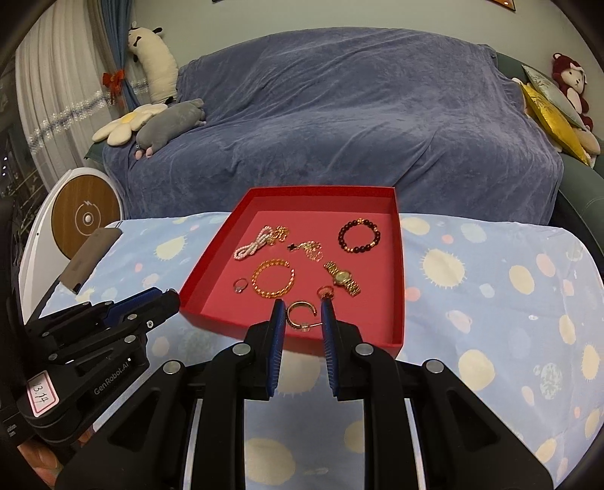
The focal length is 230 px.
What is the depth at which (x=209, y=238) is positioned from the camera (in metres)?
0.38

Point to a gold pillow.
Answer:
(555,124)

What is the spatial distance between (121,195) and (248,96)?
87.0 centimetres

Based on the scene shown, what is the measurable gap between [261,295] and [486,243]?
0.34 meters

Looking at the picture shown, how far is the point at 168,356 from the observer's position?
0.23 meters

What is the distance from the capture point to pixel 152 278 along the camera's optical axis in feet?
1.08

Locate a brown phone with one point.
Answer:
[93,260]

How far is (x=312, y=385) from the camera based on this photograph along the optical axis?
7.70 inches

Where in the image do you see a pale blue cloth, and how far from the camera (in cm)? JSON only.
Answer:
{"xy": [491, 271], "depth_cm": 24.3}

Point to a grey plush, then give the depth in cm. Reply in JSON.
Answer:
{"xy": [170, 121], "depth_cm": 94.4}

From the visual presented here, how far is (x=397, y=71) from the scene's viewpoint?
0.81 m

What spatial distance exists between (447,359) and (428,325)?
4.6cm

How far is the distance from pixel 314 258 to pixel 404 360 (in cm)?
17.4

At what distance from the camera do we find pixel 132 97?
1.09 meters

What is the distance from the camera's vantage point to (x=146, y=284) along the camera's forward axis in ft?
1.06

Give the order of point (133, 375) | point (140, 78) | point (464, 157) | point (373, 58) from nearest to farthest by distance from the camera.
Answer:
point (133, 375)
point (464, 157)
point (373, 58)
point (140, 78)

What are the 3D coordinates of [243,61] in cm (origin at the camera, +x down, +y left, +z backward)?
(-109.2, 34.8, -103.1)

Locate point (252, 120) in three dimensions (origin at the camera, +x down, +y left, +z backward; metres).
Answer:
(-0.594, 0.237, -0.976)

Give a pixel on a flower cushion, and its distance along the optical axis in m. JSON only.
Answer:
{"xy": [127, 126], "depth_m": 0.896}

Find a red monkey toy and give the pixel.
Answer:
(572, 83)

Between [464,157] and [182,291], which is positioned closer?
[182,291]

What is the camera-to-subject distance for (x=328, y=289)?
0.27 metres

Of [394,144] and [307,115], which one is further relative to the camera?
[307,115]
